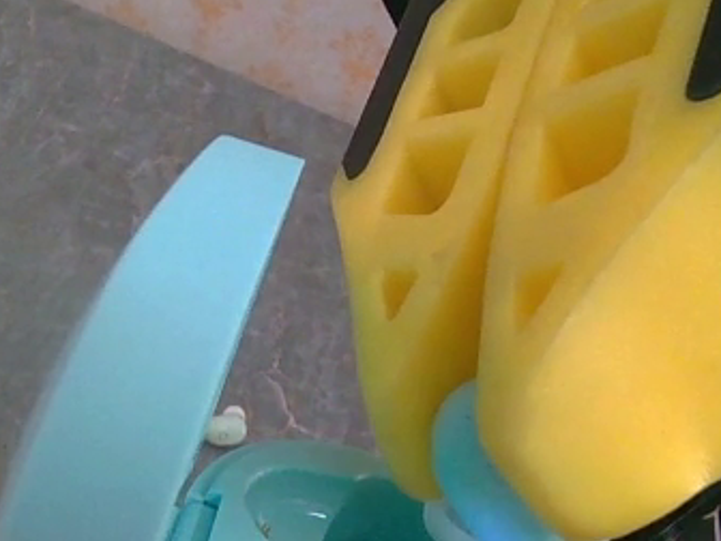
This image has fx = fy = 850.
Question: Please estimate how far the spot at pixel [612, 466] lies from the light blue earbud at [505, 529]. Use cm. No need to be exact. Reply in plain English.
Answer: The 3D distance between the spot at pixel [612, 466] and the light blue earbud at [505, 529] comes to 1 centimeter.

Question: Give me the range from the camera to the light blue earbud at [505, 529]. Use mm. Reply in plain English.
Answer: The light blue earbud at [505, 529] appears at a camera distance of 73 millimeters.

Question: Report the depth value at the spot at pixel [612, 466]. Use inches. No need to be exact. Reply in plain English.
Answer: From where the picture was taken, the spot at pixel [612, 466] is about 3 inches away.

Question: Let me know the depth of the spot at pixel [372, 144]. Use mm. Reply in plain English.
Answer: In this image, the depth of the spot at pixel [372, 144] is roughly 102 millimeters.

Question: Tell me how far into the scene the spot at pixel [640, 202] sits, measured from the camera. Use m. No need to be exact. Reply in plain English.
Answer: The distance between the lens and the spot at pixel [640, 202] is 0.07 meters.

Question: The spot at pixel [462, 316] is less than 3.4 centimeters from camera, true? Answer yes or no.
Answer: No

